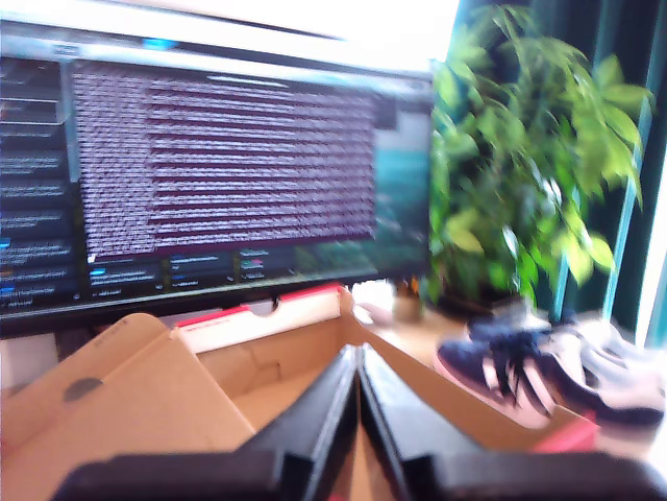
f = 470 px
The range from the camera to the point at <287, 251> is 592 mm.
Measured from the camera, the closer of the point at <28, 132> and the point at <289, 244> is the point at <28, 132>.
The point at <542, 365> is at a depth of 550 mm.
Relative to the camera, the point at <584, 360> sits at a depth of 566 mm.
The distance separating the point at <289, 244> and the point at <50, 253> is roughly 253 mm.
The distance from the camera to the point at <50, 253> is 467 mm.
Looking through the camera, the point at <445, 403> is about 464 mm away.
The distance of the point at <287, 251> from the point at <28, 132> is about 289 mm.
